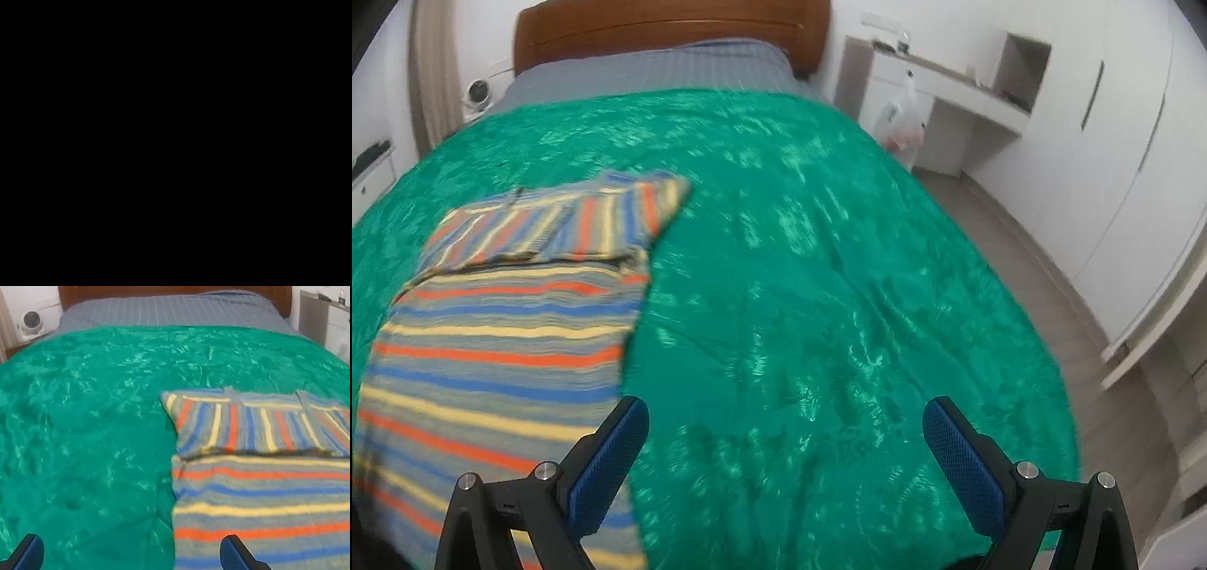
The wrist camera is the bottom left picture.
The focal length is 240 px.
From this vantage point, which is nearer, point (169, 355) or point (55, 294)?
point (169, 355)

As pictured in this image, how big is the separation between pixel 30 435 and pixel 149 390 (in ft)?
0.74

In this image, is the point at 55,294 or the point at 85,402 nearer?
the point at 85,402

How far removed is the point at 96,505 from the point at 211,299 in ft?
5.10

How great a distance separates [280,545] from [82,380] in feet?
1.57

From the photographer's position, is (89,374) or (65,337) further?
(65,337)

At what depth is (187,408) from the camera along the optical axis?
36.4cm

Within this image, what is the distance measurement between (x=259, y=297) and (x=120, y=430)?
1626 millimetres

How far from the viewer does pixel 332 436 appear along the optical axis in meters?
0.33

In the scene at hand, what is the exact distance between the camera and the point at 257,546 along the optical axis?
0.595ft

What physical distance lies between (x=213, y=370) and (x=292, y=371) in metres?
0.23

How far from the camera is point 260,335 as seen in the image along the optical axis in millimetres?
872

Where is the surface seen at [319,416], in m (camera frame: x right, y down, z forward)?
(0.271, -0.035, 0.377)

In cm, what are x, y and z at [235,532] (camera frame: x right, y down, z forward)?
(5.9, 9.2, 19.5)

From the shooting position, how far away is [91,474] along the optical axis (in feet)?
0.84

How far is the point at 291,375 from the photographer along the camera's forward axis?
537 mm

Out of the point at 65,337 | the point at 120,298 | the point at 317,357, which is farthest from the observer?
the point at 120,298

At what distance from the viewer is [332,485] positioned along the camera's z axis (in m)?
0.24

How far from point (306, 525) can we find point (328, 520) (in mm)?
32

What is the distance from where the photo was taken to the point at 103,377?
49.3cm

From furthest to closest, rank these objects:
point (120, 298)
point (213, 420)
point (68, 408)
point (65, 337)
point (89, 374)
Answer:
point (120, 298)
point (65, 337)
point (89, 374)
point (68, 408)
point (213, 420)

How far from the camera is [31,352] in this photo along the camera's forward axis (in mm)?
826

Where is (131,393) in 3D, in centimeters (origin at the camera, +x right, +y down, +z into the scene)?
(-7.7, -6.6, 42.5)
